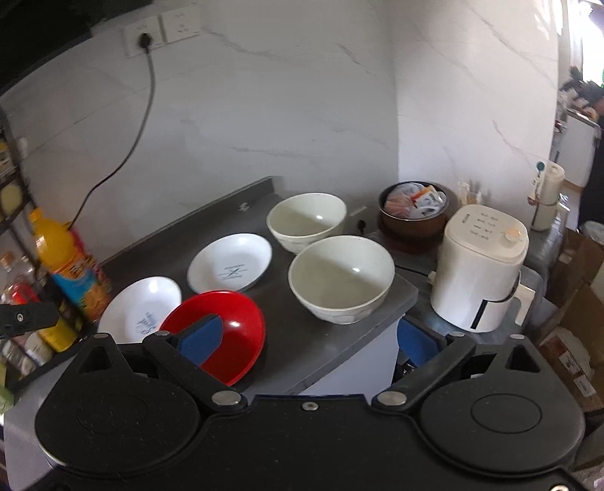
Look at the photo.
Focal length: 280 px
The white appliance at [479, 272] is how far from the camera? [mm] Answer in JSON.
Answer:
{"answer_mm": 502}
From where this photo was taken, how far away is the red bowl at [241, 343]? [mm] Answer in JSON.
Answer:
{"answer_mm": 393}
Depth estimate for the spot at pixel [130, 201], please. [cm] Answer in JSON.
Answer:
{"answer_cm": 57.1}
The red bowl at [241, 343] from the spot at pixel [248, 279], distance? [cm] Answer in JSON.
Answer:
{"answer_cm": 15.4}
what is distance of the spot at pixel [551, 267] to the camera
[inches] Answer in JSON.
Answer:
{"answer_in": 28.3}
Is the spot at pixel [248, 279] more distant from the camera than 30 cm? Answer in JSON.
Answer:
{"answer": true}
